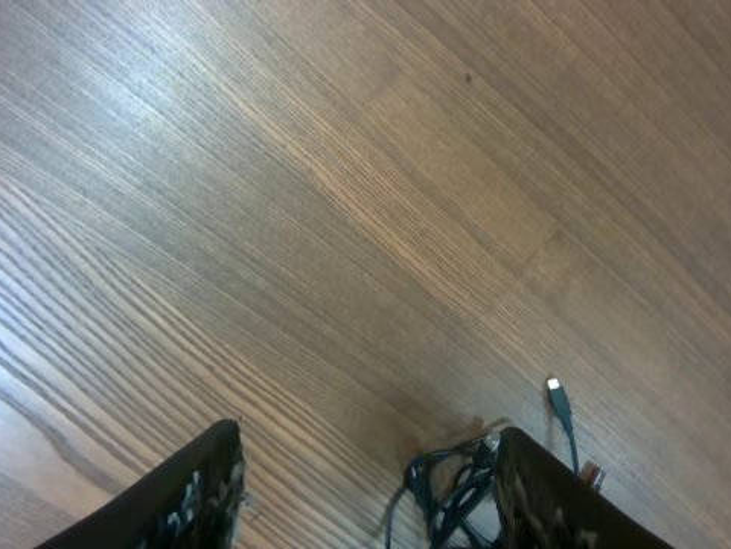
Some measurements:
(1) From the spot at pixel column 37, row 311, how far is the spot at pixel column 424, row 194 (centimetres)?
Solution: 26.3 cm
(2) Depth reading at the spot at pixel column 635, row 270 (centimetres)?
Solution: 38.7 cm
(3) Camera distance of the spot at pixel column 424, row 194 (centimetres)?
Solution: 35.0 cm
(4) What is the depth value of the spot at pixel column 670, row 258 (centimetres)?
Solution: 39.2 cm
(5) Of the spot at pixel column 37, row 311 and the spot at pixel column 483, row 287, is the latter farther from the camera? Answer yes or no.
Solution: yes
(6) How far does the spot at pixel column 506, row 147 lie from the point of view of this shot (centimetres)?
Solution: 35.8 cm
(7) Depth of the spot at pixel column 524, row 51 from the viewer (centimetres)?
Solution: 35.4 cm
